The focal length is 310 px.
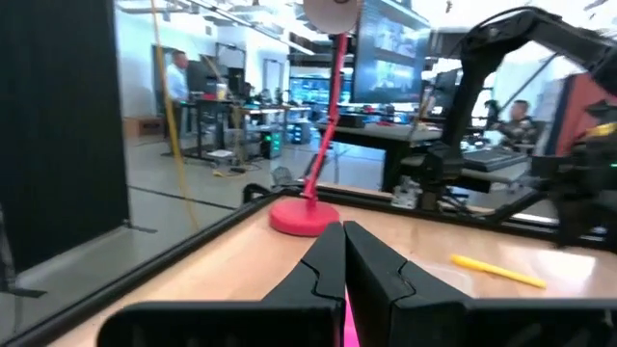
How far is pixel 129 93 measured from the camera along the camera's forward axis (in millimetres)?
5230

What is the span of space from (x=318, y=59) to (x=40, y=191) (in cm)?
450.0

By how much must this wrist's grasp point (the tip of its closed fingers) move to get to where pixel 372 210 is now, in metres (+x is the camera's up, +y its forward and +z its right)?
(-0.066, 0.675, 0.144)

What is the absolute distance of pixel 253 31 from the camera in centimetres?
554.5

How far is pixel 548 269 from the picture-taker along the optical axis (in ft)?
1.79

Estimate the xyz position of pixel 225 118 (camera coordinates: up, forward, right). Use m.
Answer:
(0.976, 5.178, -1.427)

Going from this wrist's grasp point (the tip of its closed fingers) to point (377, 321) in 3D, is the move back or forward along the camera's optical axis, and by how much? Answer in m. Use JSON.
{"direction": "back", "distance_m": 0.042}

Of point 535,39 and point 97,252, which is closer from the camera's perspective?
point 535,39

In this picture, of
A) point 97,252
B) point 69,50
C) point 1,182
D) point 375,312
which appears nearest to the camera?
point 375,312

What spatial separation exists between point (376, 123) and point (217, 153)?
3.93m

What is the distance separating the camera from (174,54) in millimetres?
4896

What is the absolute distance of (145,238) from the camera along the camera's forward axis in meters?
2.56

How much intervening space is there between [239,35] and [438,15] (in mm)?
3305

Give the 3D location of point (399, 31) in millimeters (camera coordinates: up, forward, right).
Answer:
(678, 1446, 412)

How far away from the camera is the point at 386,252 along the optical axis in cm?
7.9

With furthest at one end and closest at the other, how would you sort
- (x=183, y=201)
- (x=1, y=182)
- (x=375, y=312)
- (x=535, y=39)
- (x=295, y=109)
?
(x=295, y=109), (x=183, y=201), (x=1, y=182), (x=535, y=39), (x=375, y=312)

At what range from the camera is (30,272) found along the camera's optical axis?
2005mm

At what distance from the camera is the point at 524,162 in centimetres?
124.2

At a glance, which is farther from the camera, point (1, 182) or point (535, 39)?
point (1, 182)

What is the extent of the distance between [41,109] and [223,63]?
396.1 cm

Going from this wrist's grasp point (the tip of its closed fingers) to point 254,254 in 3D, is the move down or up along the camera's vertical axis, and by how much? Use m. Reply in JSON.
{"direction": "down", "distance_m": 0.112}

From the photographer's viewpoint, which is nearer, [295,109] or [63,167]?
[63,167]

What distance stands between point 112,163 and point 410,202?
101.83 inches

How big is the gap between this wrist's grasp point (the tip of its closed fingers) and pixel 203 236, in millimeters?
490

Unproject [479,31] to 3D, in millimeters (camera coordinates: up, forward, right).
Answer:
(277, 589, 321)

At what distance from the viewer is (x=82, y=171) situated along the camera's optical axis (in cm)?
228.4

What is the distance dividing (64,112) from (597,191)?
2700mm
